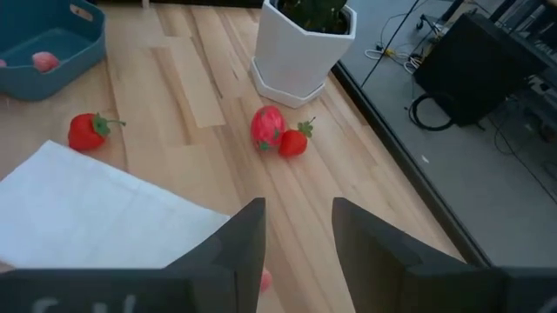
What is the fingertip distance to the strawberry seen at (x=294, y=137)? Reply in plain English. Looks like 284 millimetres.
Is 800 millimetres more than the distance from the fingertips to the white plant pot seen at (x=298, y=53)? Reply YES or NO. YES
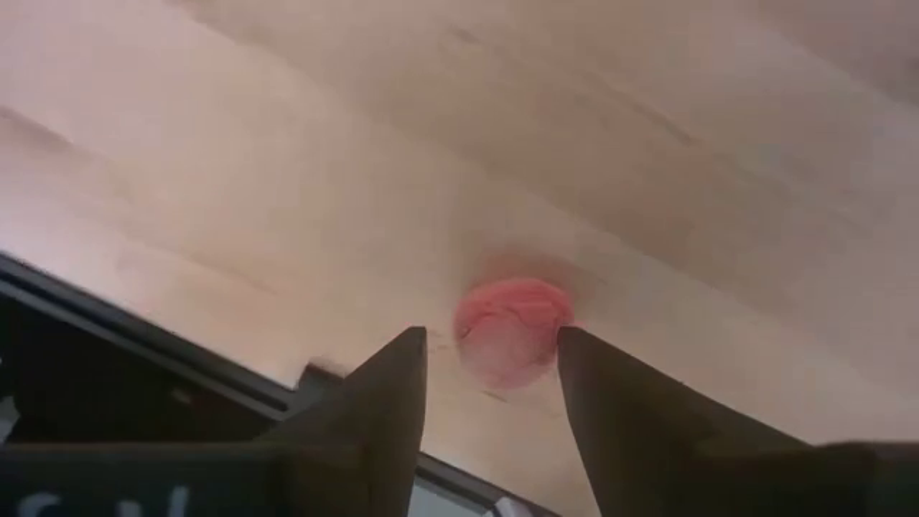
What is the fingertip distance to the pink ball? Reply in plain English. Looks like 11 millimetres.
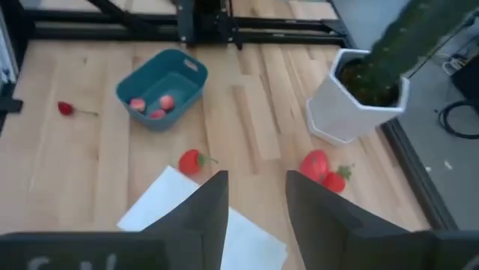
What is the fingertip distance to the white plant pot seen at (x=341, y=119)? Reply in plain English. Looks like 360 millimetres.
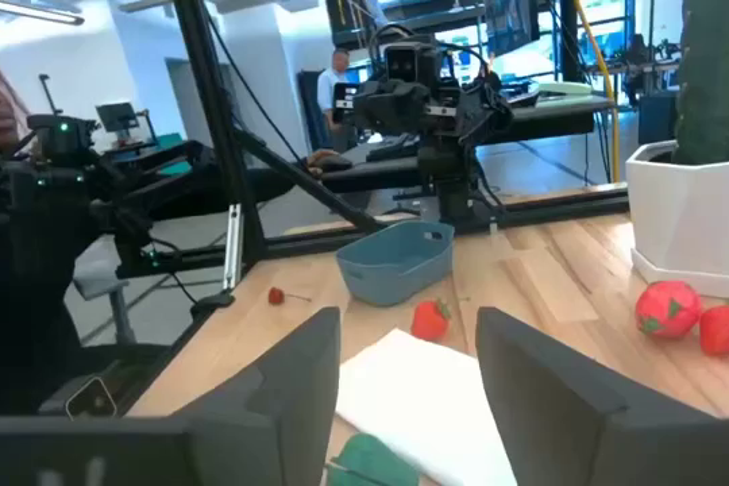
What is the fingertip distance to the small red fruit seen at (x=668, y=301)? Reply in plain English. Looks like 356 millimetres.
